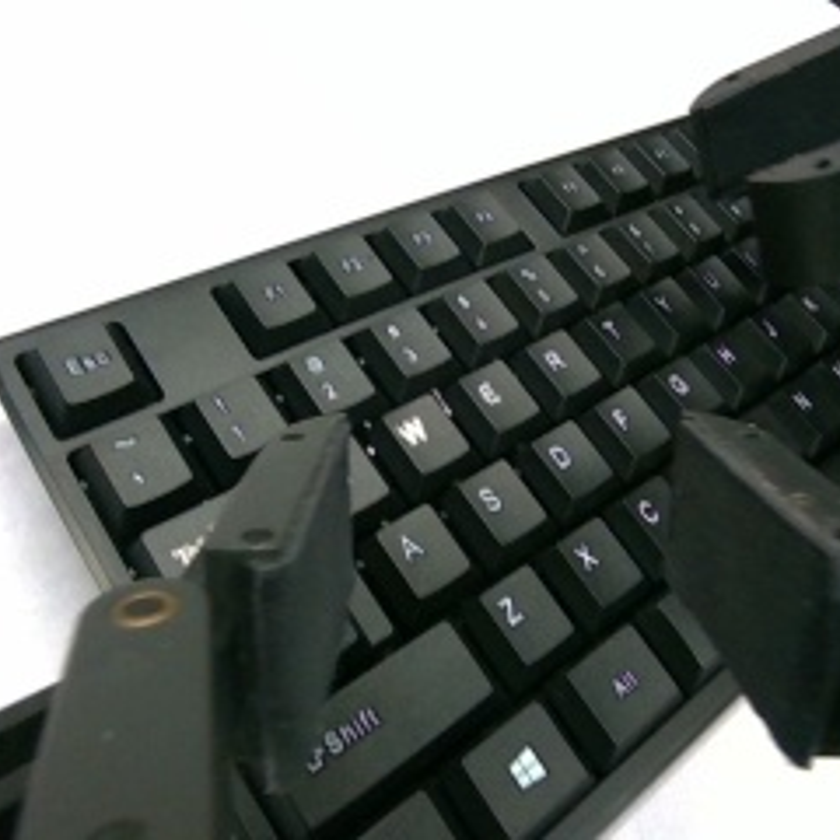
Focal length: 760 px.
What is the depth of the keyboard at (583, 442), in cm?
17.3
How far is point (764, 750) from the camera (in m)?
0.15
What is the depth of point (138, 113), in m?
0.20
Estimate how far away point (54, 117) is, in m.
0.19
